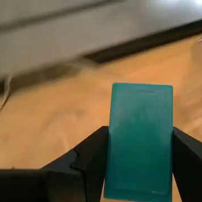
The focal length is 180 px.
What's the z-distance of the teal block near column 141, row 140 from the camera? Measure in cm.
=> 9.3 cm, roughly.
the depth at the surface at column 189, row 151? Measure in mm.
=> Somewhere near 72 mm.
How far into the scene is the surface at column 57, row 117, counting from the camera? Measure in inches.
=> Approximately 10.8 in.
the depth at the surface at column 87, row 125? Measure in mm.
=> 267 mm.
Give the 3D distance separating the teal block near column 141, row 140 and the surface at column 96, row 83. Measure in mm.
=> Straight line: 212 mm.
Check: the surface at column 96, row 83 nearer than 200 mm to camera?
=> No
